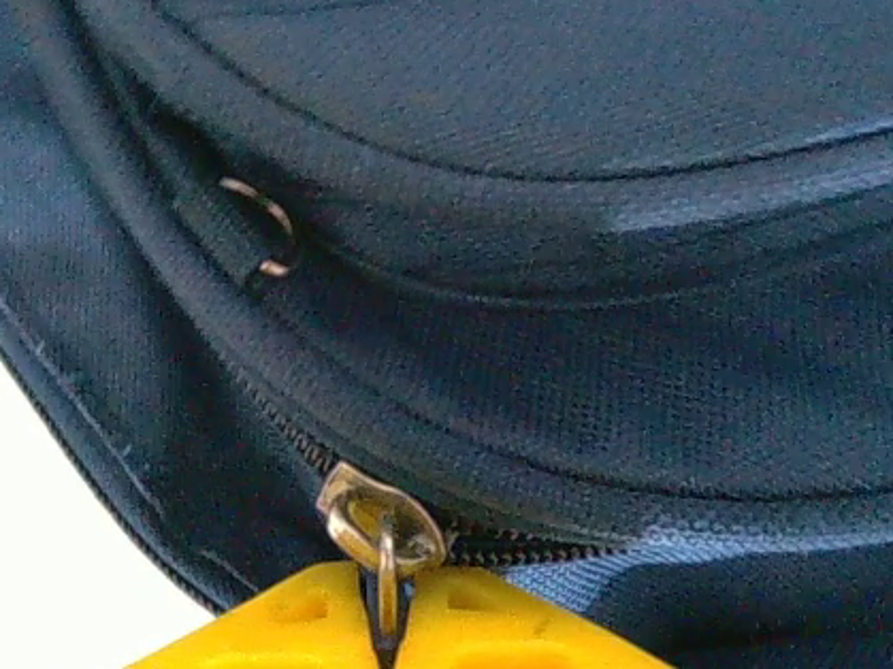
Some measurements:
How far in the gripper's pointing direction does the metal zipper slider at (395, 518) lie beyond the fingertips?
The approach depth from the fingertips to the metal zipper slider at (395, 518) is about 0.5 in.
